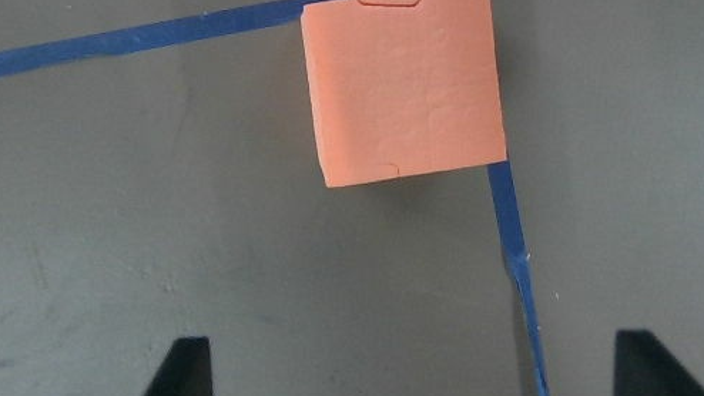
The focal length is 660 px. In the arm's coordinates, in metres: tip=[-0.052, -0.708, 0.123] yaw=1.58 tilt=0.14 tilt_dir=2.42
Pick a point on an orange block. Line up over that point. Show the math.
Orange block: pixel (399, 59)
Spot straight below the gripper: (364, 250)
Gap right in the image ≈ 0.007 m
Gap up in the image ≈ 0.074 m
Image right, in the arm's axes = (cos(yaw), sin(yaw)) = (cos(1.58), sin(1.58)) = (-0.009, 1.000)
Image up, in the arm's axes = (-sin(yaw), cos(yaw)) = (-1.000, -0.009)
Move = gap right · image right + gap up · image up = 0.007 · (-0.009, 1.000) + 0.074 · (-1.000, -0.009) = (-0.074, 0.006) m
Goal = tip + move = (-0.052, -0.708) + (-0.074, 0.006) = (-0.126, -0.702) m
Distance to move = √((-0.074)² + 0.006²) = 0.074 m
Already lined up (within 0.02 m)? 0.074 ≥ 0.02, so no
